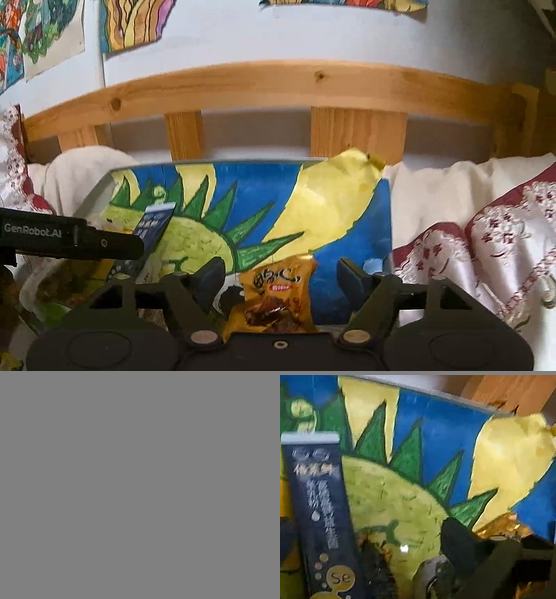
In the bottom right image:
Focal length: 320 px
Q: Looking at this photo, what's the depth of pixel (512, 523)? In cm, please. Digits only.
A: 26.9
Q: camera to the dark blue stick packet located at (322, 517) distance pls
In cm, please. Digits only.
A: 19.2
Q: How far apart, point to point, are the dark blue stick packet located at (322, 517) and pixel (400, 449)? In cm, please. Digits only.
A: 9.9
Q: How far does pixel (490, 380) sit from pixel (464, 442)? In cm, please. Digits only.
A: 9.0
